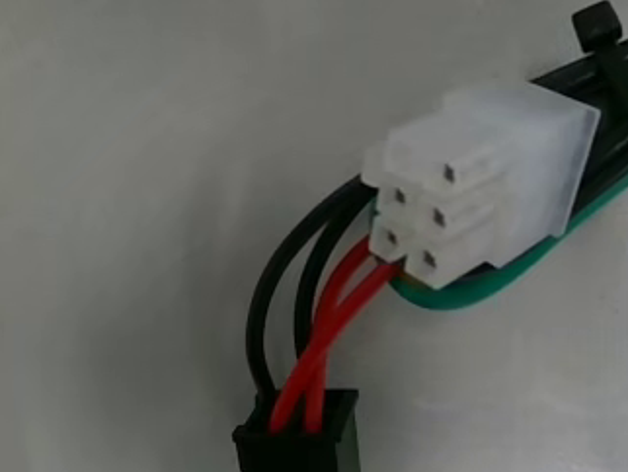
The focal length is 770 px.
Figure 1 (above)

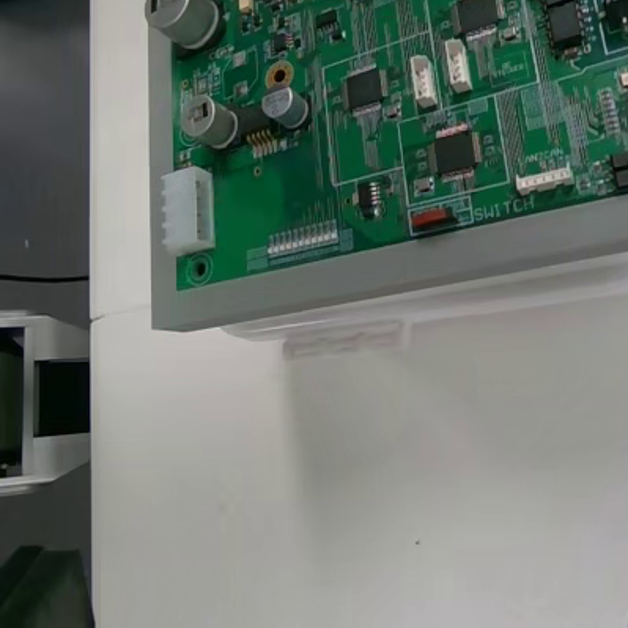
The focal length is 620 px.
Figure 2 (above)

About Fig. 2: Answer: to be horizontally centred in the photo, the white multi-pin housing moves right.
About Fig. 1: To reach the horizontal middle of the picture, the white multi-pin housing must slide left.
